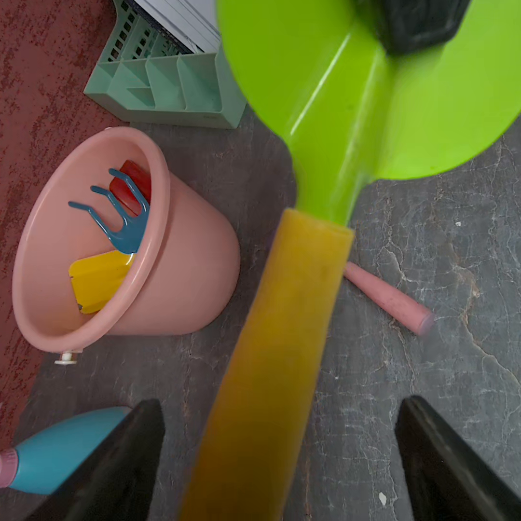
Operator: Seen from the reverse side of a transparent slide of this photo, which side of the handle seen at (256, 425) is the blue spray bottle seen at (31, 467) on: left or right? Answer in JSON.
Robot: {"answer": "right"}
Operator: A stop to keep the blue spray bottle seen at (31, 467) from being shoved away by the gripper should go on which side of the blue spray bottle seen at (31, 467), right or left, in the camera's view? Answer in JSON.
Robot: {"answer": "left"}
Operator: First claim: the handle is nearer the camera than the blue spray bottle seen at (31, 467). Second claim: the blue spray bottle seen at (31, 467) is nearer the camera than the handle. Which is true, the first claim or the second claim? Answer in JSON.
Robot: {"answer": "the first claim"}
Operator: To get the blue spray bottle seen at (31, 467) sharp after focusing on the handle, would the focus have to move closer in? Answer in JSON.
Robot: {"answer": "no"}
